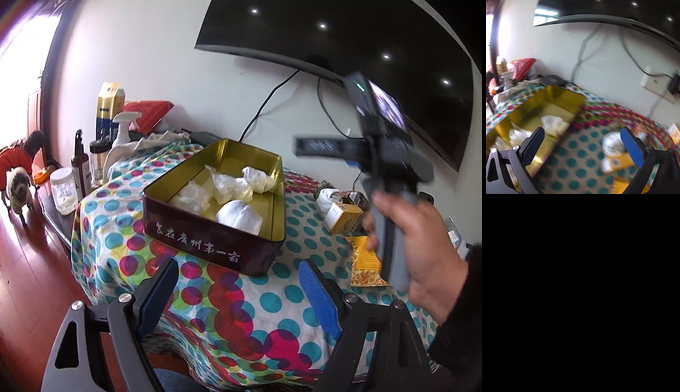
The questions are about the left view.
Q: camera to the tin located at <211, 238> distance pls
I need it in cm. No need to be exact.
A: ~17 cm.
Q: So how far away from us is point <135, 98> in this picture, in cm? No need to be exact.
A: ~61 cm.
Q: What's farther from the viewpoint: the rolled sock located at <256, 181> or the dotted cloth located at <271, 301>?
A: The rolled sock.
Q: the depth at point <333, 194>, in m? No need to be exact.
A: ~0.33 m.
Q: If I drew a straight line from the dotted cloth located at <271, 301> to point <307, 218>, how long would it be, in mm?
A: ~207 mm.
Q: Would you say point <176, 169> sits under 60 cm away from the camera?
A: Yes.
